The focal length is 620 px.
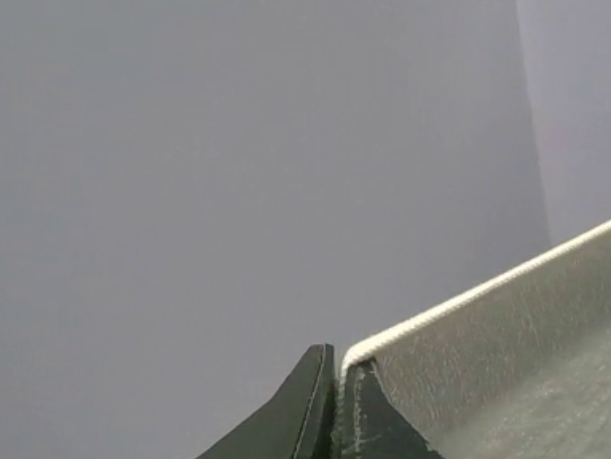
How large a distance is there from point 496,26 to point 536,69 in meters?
0.105

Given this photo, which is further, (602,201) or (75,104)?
(602,201)

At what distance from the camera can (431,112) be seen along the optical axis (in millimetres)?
909

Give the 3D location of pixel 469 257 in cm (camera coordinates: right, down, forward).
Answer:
(26.0, 4.4, 96.1)

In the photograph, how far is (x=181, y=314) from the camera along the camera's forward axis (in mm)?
732

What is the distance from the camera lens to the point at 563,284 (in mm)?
177

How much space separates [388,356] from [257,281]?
2.105 ft

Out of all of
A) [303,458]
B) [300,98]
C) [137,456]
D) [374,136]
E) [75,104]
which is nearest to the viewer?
[303,458]

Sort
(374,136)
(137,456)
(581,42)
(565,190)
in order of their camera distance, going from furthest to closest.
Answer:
(565,190) → (581,42) → (374,136) → (137,456)

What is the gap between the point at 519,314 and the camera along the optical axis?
0.554ft

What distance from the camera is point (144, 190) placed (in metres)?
0.703

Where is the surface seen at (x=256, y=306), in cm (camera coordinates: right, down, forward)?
(-6.0, 9.6, 78.0)

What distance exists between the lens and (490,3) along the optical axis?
0.964 meters

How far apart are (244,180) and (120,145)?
14.8 centimetres

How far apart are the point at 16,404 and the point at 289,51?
0.501 metres

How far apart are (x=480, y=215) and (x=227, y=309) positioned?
443 mm

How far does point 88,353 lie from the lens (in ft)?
2.246

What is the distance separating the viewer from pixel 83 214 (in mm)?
672

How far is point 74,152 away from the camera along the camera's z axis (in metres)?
0.665

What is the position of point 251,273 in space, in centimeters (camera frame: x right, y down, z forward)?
(-6.5, 5.4, 77.3)

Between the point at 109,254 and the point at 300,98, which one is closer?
the point at 109,254

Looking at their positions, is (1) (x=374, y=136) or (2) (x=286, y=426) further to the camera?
(1) (x=374, y=136)

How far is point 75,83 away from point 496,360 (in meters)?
0.602
